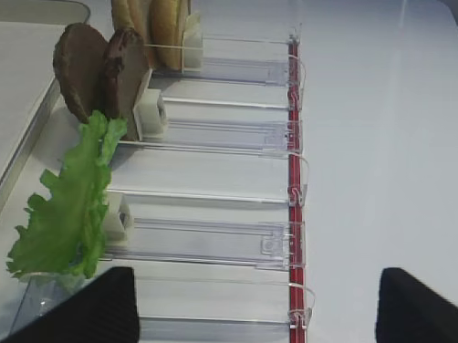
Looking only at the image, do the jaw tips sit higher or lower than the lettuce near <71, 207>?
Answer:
Lower.
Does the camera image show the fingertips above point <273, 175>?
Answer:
No.
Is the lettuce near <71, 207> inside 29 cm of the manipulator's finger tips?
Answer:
Yes.
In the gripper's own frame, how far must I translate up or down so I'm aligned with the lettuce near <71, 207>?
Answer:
3.2 cm down.
